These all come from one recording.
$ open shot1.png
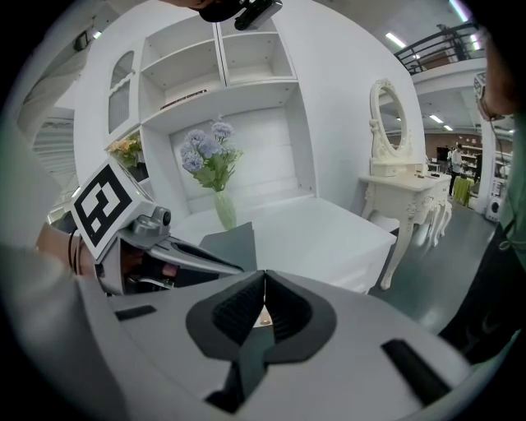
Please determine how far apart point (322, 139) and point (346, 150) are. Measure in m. Around 0.213 m.
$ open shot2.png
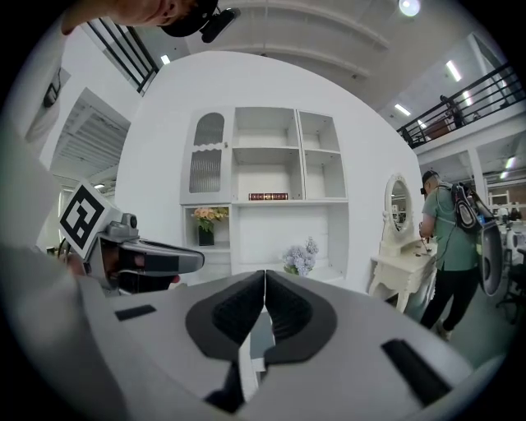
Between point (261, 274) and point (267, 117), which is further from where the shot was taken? Point (267, 117) is deeper.
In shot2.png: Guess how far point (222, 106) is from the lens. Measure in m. Roughly 0.657 m.
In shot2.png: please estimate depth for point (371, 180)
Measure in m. Looks like 0.989 m.
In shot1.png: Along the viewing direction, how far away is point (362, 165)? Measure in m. That's 0.772 m.
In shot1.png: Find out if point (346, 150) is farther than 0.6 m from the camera Yep
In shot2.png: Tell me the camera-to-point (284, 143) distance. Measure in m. Looks like 0.934 m.
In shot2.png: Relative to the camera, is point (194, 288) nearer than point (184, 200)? Yep
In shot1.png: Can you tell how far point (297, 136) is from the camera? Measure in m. About 0.566 m from the camera.
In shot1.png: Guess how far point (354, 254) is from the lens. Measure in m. Somewhere near 0.200 m.
